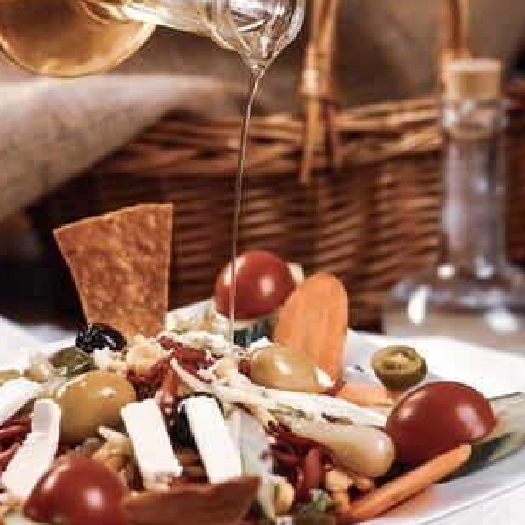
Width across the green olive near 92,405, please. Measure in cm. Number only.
1.8
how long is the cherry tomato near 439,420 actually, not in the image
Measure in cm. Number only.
3.2
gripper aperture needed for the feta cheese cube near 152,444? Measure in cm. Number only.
1.1
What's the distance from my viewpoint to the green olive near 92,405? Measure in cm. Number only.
71.2
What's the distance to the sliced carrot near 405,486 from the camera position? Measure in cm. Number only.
67.7
